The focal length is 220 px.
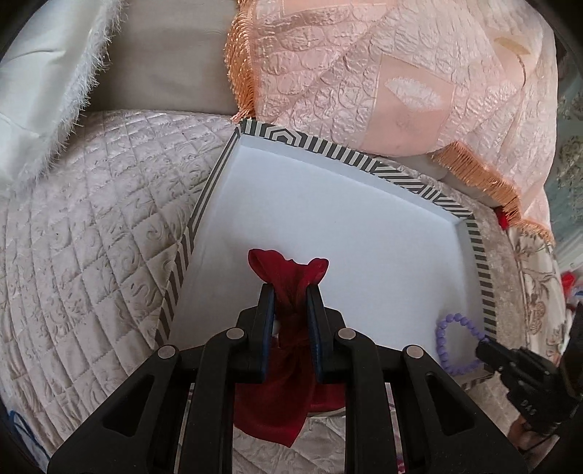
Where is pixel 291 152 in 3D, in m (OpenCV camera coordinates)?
(0.003, -0.090, 0.222)

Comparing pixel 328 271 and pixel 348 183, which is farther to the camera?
pixel 348 183

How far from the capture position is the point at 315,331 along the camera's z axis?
8.0 centimetres

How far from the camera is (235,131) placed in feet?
0.62

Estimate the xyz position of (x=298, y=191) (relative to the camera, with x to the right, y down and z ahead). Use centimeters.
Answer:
(0.9, -4.5, 21.0)

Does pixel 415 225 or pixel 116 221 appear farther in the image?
pixel 415 225

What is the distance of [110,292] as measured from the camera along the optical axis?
0.13 metres

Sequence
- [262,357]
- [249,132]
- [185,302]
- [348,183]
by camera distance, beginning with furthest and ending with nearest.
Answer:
[348,183] → [249,132] → [185,302] → [262,357]

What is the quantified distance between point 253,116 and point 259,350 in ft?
0.92

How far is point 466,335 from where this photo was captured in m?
0.19

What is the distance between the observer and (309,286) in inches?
4.47

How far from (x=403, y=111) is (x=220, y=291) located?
27.4cm

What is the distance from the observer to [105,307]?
12.5 cm

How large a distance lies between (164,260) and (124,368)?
0.303 feet

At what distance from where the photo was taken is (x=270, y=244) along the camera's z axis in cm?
18.0

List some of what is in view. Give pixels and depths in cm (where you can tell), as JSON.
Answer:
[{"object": "red fabric pouch", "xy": [288, 270], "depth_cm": 12.3}, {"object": "shallow white box", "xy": [328, 226], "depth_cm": 20.3}, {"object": "bracelet", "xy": [456, 343]}]

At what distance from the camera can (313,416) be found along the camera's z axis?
12.8 centimetres

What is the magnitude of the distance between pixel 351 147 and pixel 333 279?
0.18 metres
